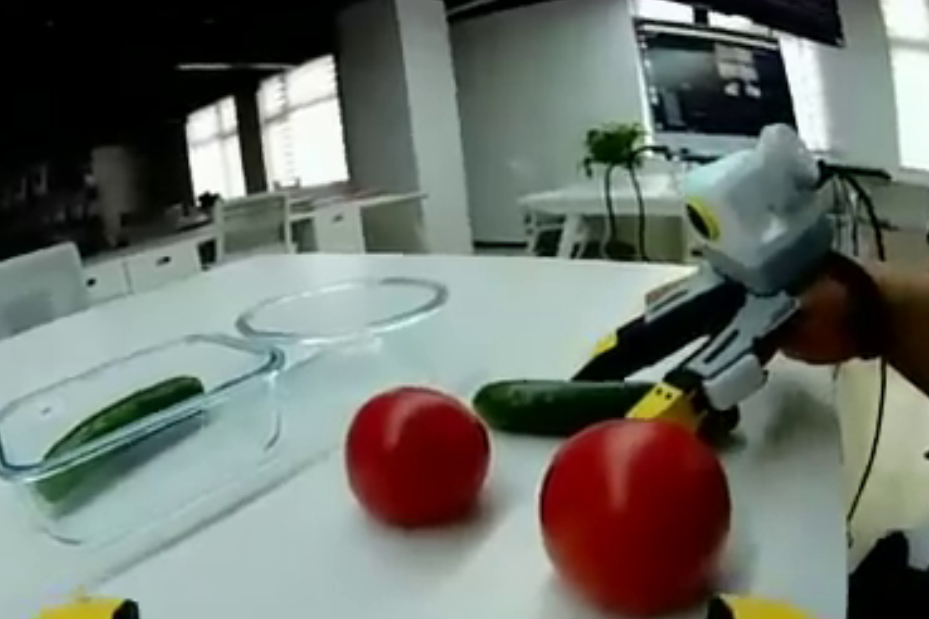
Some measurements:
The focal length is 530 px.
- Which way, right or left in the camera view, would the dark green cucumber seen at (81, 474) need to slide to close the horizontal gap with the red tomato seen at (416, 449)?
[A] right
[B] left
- [A] right
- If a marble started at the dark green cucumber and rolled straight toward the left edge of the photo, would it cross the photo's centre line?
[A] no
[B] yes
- [A] no
